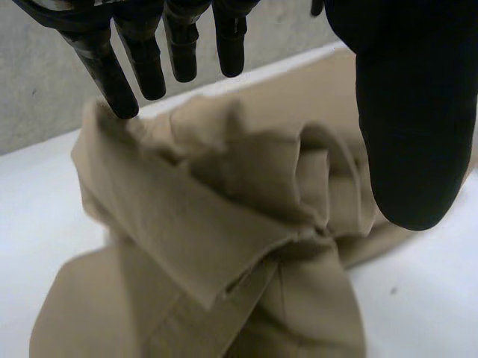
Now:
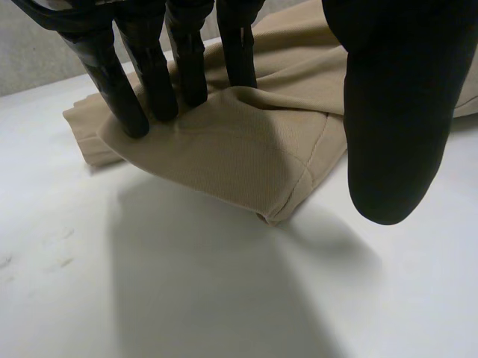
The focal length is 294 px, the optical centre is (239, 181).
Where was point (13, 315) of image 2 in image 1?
out of view
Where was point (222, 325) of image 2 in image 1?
out of view
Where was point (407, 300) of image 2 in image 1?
out of view
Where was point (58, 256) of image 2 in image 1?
out of view
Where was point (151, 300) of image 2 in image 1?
out of view
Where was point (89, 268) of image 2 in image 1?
out of view
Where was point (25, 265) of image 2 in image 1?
out of view
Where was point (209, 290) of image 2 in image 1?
out of view
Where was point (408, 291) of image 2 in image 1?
out of view
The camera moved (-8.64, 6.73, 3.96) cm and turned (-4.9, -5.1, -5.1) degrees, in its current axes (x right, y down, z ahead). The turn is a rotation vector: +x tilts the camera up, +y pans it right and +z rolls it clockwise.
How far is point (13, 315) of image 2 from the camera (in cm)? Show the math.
In image 1: out of view, so can't triangulate
Depth ≈ 13.0 cm
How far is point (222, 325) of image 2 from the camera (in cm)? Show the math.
In image 1: out of view, so can't triangulate
Depth ≈ 11.1 cm
